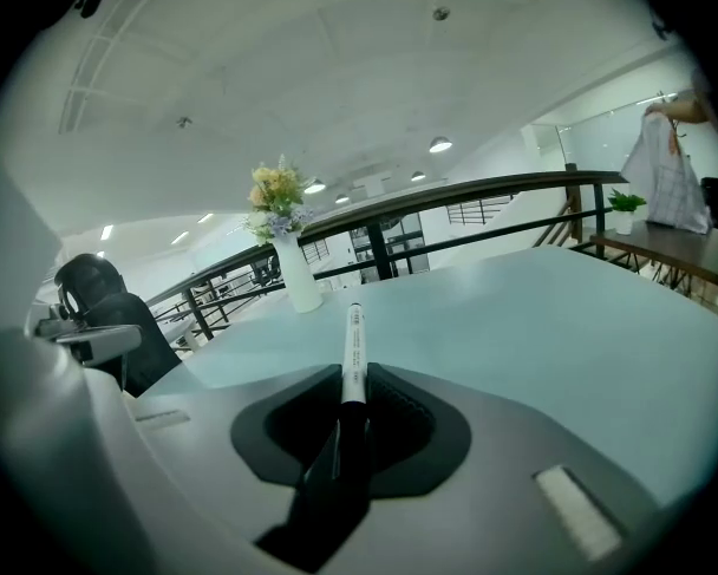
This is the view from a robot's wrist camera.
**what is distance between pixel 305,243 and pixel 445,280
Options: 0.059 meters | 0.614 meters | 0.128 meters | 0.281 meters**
0.614 meters

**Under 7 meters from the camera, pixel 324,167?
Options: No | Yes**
Yes

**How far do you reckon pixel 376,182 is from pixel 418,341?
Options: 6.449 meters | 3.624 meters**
6.449 meters

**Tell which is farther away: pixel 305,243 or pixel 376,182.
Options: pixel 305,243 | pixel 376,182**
pixel 376,182

